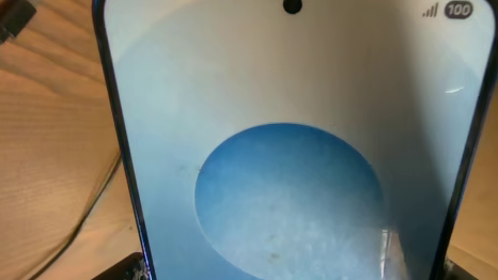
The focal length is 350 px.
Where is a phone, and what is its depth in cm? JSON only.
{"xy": [300, 80], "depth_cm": 7.1}
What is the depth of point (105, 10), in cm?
6.7
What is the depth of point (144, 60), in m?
0.070
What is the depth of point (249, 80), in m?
0.071
